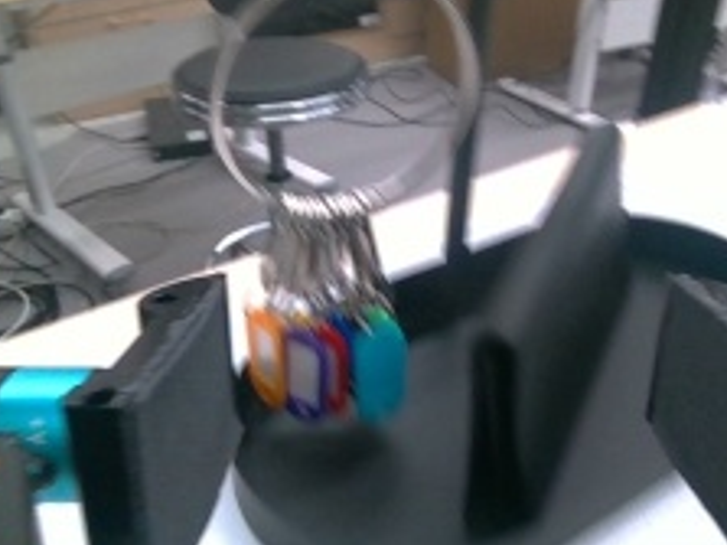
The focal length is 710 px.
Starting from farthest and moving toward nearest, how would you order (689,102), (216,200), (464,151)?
(216,200) → (689,102) → (464,151)

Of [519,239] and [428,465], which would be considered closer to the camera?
[428,465]

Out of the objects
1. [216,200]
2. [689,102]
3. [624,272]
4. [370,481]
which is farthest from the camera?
[216,200]

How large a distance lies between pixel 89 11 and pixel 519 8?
4.866 ft

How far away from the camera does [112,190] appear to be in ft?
6.354

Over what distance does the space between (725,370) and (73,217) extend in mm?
1909

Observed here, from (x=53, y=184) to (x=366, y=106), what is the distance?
1032mm

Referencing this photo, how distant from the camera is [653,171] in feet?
1.749

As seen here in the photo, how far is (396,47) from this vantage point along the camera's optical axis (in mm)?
2805

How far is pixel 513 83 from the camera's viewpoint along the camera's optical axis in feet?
8.388

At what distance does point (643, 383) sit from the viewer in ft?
1.099

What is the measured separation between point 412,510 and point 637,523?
8.8 centimetres

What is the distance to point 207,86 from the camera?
1.088 metres

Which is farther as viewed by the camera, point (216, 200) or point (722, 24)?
point (722, 24)

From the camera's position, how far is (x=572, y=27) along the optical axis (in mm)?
2601

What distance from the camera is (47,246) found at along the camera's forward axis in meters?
1.687

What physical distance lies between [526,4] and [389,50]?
55.6 centimetres

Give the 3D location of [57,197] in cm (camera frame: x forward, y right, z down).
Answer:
(191.8, -81.4, -19.7)

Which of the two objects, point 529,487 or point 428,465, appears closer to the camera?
point 529,487

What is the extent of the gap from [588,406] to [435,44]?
2.554 metres

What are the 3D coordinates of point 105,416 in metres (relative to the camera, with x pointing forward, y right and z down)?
(0.072, -0.026, 0.015)

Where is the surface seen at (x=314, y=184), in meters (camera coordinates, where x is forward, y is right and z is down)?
(1.804, -0.121, -0.219)

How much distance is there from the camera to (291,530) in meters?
0.238
